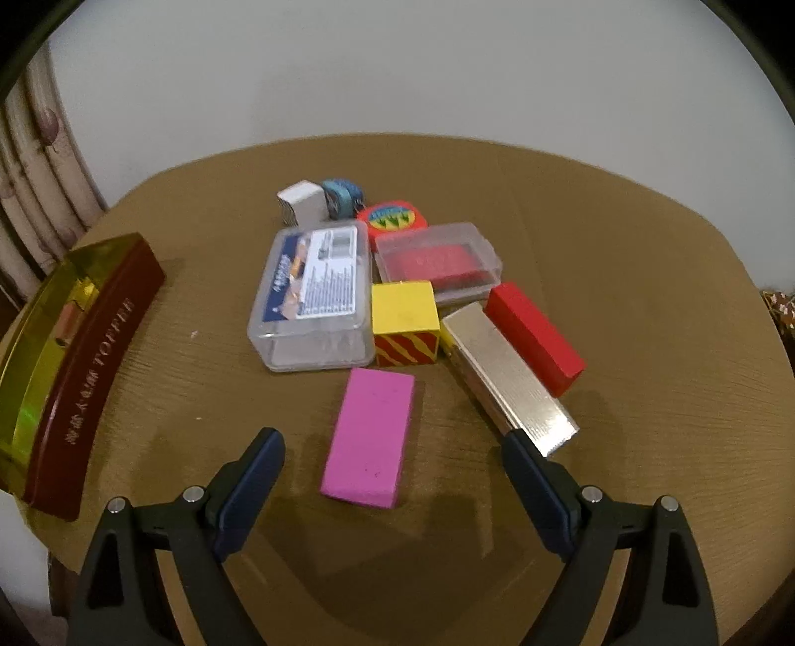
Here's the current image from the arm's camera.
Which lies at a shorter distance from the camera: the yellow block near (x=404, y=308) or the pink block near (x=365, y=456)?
the pink block
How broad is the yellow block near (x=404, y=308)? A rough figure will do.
0.03 m
